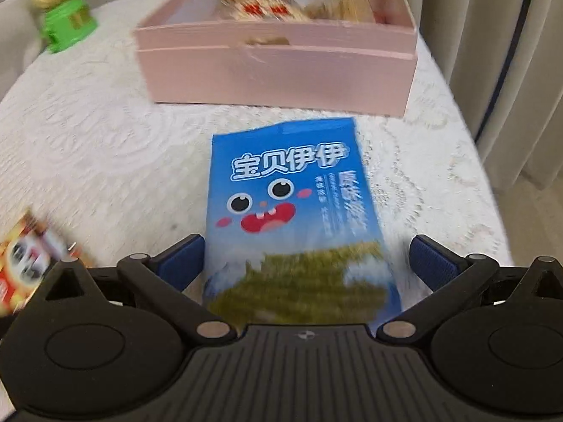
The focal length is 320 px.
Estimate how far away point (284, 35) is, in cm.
20.2
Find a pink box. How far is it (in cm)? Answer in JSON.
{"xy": [336, 66], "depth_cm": 21.5}
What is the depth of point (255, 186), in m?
0.168
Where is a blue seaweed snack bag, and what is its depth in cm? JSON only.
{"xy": [282, 257], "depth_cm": 14.2}
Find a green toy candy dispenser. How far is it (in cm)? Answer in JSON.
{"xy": [68, 22], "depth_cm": 33.5}
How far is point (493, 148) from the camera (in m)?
0.744
